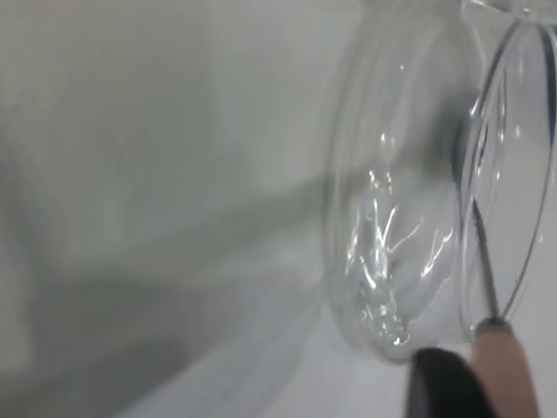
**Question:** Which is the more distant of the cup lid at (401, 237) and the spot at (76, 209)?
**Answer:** The cup lid at (401, 237).

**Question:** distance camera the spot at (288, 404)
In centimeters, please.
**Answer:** 16.3 cm.

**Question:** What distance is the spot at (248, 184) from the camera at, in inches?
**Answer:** 5.3 in.

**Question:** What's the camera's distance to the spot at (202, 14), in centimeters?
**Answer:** 11.6 cm.

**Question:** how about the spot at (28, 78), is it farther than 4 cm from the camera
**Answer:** Yes.

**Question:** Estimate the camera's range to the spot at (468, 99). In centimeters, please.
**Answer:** 21.5 cm.

